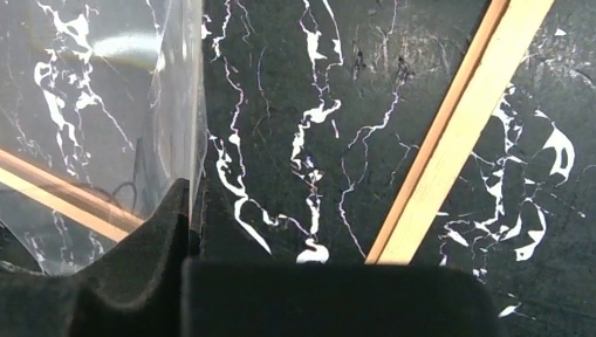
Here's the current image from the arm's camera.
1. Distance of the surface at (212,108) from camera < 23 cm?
No.
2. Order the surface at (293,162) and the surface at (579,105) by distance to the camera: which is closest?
The surface at (579,105).
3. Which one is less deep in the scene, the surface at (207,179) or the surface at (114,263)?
The surface at (114,263).
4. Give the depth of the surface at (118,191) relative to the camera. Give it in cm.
36.6 cm.
